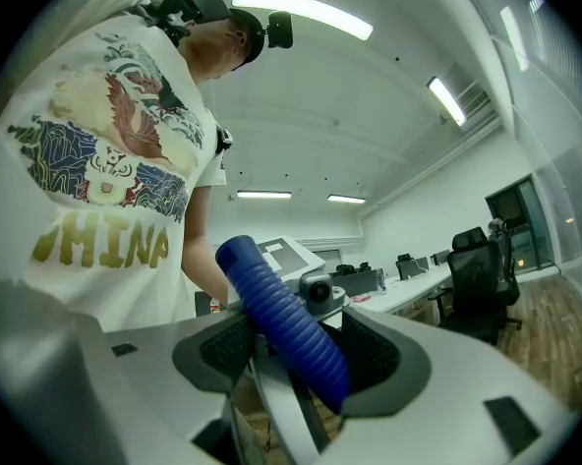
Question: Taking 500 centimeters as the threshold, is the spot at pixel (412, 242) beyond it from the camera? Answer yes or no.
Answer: no

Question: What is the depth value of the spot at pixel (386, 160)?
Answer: 332 centimeters

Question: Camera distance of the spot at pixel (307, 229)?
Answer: 487 centimeters

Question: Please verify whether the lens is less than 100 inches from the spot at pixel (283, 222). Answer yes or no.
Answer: no

